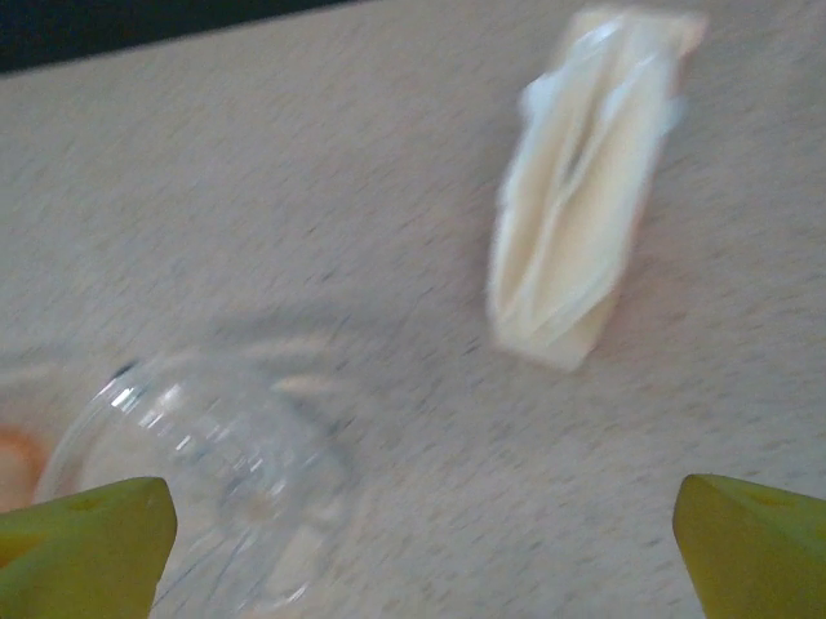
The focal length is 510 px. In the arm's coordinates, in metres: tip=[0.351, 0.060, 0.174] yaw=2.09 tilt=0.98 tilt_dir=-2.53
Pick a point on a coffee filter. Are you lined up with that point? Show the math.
Coffee filter: at (587, 194)
Where the gripper would land if lowered straight down: (469, 559)
Error right in the image ≈ 0.062 m
Error up in the image ≈ 0.132 m
Image right, in the arm's axes = (cos(yaw), sin(yaw)) = (cos(2.09), sin(2.09)) = (-0.496, 0.868)
Image up, in the arm's axes = (-sin(yaw), cos(yaw)) = (-0.868, -0.496)
Move = error right × image right + error up × image up = 0.062 × (-0.496, 0.868) + 0.132 × (-0.868, -0.496) = (-0.145, -0.012) m
Target = tip + move = (0.351, 0.060) + (-0.145, -0.012) = (0.206, 0.048) m
Length of the move = √((-0.145)² + (-0.012)²) = 0.145 m
Lined up (within 0.02 m)? 0.145 ≥ 0.02, so no
